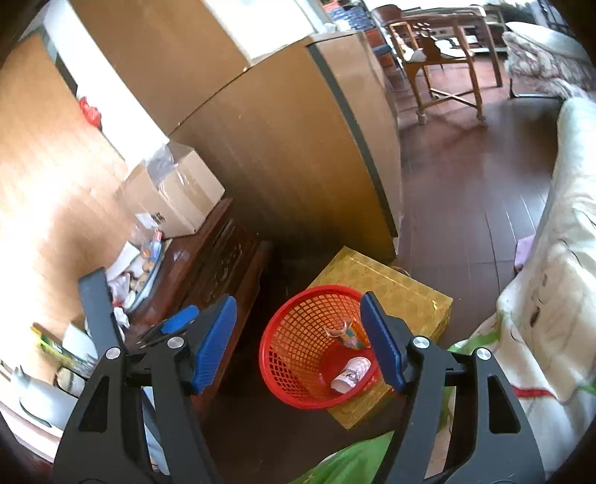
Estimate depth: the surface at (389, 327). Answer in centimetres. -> I'd estimate 8.3 centimetres.
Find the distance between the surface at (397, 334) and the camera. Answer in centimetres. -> That's 7.9 centimetres.
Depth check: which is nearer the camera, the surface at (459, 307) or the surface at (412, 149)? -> The surface at (459, 307), I think.
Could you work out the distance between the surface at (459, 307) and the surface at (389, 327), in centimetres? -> Close to 62.1 centimetres.
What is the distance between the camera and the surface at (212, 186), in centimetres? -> Maybe 65.4 centimetres.
